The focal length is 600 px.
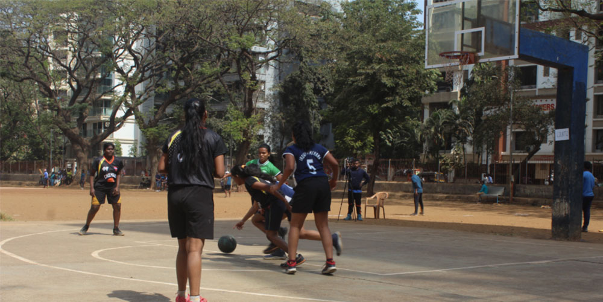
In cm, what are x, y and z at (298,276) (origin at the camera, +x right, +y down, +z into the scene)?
(-4, 148, 706)

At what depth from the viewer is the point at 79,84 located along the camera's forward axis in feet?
153

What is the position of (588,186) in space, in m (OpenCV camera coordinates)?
(7.07, 0.88, 14.73)

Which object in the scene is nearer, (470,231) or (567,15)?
(470,231)

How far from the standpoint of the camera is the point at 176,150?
520cm

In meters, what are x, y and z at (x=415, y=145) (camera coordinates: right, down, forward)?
(10.50, -0.53, 54.97)

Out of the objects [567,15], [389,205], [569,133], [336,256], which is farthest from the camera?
[389,205]

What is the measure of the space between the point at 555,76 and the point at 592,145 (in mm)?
17829

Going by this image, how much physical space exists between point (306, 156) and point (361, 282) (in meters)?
1.66

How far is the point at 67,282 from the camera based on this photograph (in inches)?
245

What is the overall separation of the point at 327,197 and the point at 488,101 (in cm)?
3131

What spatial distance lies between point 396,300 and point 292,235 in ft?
6.73

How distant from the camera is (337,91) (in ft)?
141

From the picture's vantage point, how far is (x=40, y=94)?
61250 millimetres

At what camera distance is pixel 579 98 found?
12.8 metres

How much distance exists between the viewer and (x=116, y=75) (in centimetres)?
7525

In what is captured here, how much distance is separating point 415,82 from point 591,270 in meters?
26.0

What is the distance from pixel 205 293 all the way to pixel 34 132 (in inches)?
2566

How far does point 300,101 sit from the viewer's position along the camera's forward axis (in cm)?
5528

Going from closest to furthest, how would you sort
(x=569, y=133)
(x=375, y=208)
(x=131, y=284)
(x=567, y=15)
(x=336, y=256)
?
(x=131, y=284), (x=336, y=256), (x=569, y=133), (x=375, y=208), (x=567, y=15)

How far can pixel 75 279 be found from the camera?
21.1 feet

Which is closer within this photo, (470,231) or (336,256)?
(336,256)

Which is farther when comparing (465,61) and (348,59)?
(348,59)
